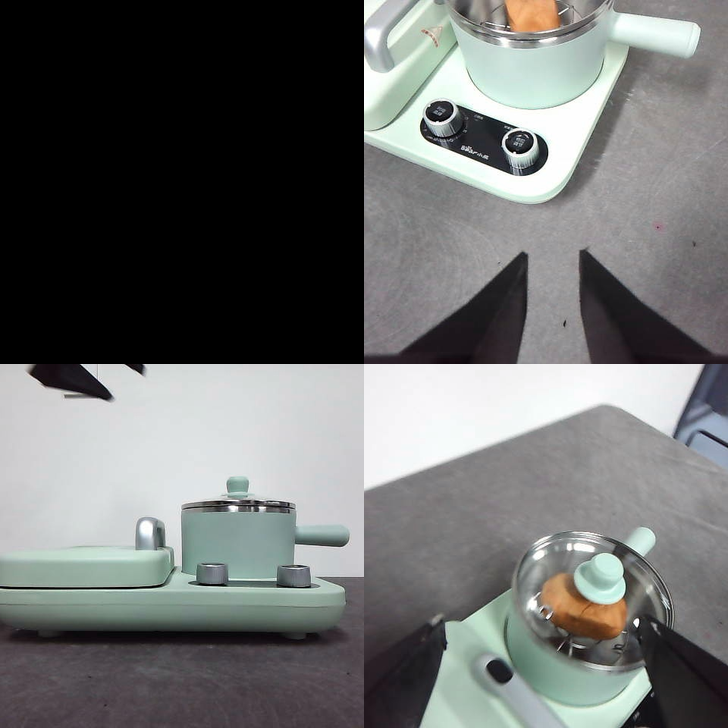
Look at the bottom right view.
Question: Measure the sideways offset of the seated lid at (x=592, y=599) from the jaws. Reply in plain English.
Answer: 4.4 centimeters right, more or less.

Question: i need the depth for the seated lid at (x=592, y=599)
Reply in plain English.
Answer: The depth is 31.3 centimeters.

